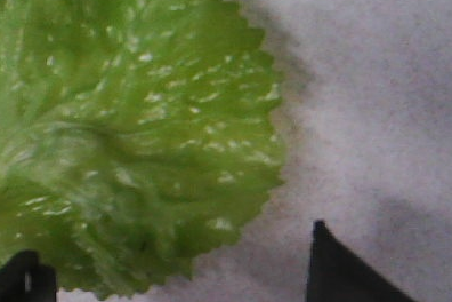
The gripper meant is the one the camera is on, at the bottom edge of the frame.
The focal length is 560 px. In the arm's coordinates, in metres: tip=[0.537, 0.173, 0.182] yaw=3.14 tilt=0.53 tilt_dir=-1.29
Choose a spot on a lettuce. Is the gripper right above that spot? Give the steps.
Lettuce: pixel (73, 110)
Where the gripper would land: (207, 270)
Offset right in the picture ≈ -0.030 m
Offset up in the picture ≈ 0.043 m
Picture right, in the arm's axes = (cos(yaw), sin(yaw)) = (cos(3.14), sin(3.14)) = (-1.000, 0.002)
Picture up, in the arm's axes = (-sin(yaw), cos(yaw)) = (-0.002, -1.000)
Move = offset right × picture right + offset up × picture up = -0.030 × (-1.000, 0.002) + 0.043 × (-0.002, -1.000) = (0.030, -0.043) m
New position = tip + move = (0.537, 0.173) + (0.030, -0.043) = (0.567, 0.130) m
Length of the move = √(0.030² + (-0.043)²) = 0.052 m
Lined up (within 0.02 m)? 0.052 ≥ 0.02, so no
